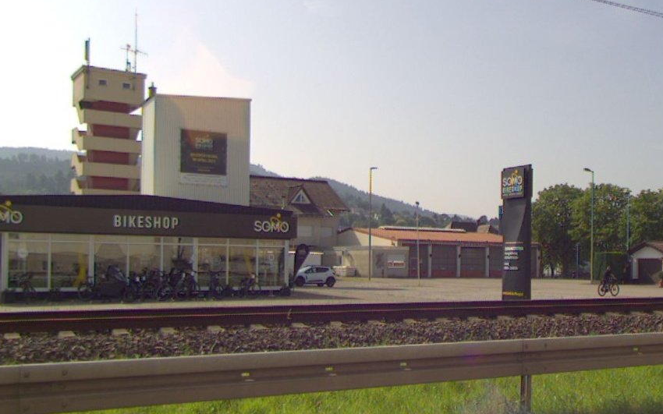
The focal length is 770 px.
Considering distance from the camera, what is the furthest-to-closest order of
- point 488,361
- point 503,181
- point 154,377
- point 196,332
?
1. point 503,181
2. point 196,332
3. point 488,361
4. point 154,377

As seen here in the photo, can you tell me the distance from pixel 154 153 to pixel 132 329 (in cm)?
5317

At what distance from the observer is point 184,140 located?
205ft

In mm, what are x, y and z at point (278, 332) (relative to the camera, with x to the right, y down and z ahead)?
(-702, 1609, 10236)

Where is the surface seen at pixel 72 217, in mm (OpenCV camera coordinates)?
(-10906, 443, 33276)

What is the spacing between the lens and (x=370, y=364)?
6.01 metres

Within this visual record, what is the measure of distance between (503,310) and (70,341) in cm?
732

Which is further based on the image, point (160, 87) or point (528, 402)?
point (160, 87)

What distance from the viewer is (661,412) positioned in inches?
262

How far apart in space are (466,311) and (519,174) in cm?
2115

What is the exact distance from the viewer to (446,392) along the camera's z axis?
7.39 meters

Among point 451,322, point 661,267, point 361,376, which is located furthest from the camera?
point 661,267

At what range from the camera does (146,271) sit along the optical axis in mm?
34111

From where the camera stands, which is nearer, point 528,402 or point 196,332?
point 528,402

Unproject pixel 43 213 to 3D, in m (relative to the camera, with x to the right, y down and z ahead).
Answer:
(-11.90, 0.28, 32.78)

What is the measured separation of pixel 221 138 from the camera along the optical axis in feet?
209

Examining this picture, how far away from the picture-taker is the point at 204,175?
63.0 metres

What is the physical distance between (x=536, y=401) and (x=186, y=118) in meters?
58.0

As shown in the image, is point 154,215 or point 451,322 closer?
point 451,322

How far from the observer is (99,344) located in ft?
29.9

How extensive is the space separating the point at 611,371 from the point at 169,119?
56600 mm

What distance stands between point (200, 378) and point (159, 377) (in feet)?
0.89

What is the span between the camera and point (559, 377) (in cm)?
805
